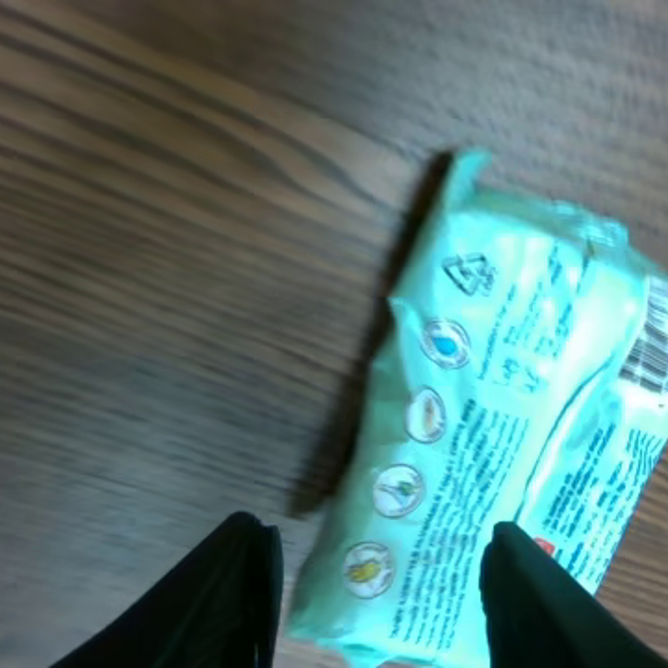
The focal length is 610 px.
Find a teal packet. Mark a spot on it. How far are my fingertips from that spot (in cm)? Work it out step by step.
Where the fingertips would meet: pixel (369, 548), depth ~ 9.5 cm
Teal packet: pixel (544, 359), depth ~ 13.5 cm
Ahead = object depth - fingertip depth = 13.5 - 9.5 = 4.0 cm
Right of the fingertips ~ 3.9 cm
Down from the fingertips ~ -2.8 cm
Straight-line distance = sqrt(ahead**2 + right**2 + down**2) = sqrt(4.0**2 + 3.9**2 + (-2.8)**2) = 6.2 cm
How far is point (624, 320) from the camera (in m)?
0.13
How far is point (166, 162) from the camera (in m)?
0.14
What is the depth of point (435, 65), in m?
0.14
